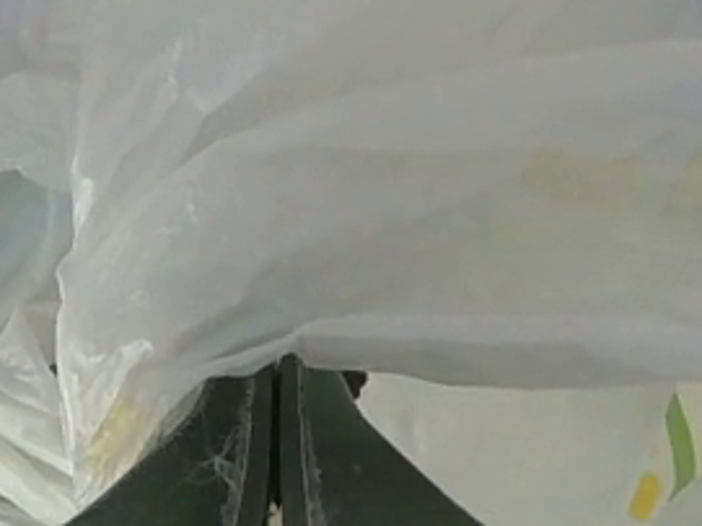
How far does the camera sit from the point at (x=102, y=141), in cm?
15.2 cm.

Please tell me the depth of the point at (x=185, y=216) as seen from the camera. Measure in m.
0.143 m.

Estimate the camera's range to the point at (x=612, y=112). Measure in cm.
18.0 cm.

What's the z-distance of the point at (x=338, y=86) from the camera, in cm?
16.8 cm.

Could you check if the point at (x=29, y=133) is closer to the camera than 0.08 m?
No.

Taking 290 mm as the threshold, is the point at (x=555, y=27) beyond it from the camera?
No.

